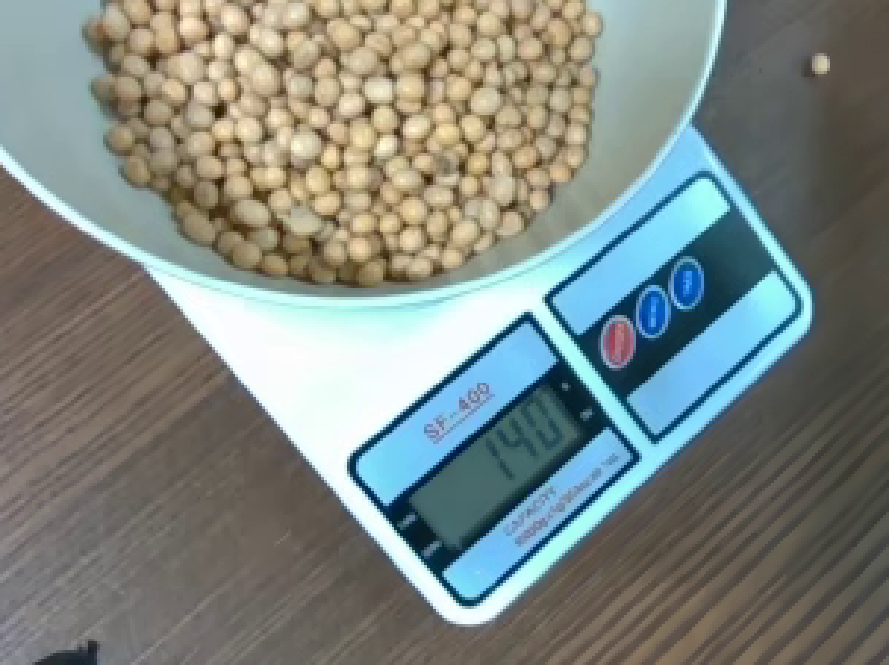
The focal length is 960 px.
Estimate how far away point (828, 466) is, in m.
0.316
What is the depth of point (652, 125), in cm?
21.8
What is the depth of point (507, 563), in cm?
27.3
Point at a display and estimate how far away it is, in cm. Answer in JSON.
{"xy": [531, 439], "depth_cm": 27.6}
